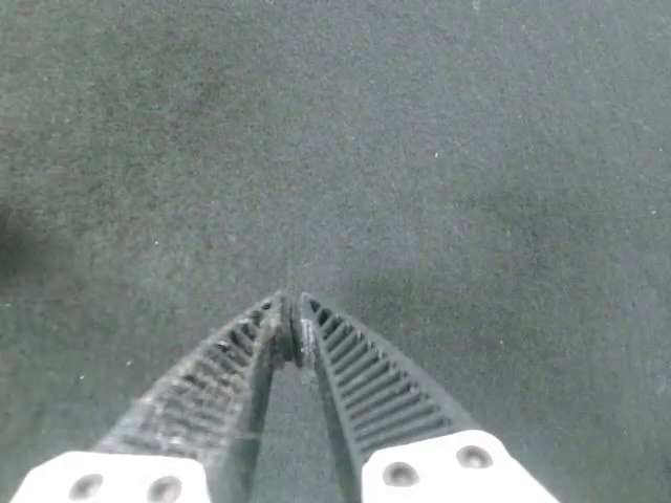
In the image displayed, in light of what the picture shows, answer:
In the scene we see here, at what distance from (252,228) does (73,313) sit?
6.8 centimetres

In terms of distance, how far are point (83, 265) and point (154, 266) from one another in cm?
2.4

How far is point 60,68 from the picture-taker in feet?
0.633

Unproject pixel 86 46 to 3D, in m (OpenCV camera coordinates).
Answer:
(-0.100, -0.082, 0.197)

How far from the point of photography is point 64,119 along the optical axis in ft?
0.613

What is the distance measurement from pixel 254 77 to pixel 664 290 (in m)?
0.191

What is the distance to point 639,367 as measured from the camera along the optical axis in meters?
0.183

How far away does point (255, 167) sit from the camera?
0.190 metres

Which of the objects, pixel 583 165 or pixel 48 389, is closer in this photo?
pixel 48 389

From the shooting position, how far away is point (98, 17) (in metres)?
0.202

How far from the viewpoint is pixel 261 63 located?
0.671 feet

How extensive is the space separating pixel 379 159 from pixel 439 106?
39mm

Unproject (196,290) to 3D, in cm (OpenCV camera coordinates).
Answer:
(-4.8, 1.7, 17.3)

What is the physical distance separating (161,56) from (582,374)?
0.688ft

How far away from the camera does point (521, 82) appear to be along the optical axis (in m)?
0.218

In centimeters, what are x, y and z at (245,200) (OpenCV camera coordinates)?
(-3.3, -1.7, 18.6)

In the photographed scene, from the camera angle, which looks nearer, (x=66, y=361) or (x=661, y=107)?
(x=66, y=361)

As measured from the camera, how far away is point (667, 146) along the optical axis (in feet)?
0.712

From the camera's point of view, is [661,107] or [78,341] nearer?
[78,341]

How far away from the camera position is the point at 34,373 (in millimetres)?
159

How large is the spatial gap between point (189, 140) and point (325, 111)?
0.188 ft
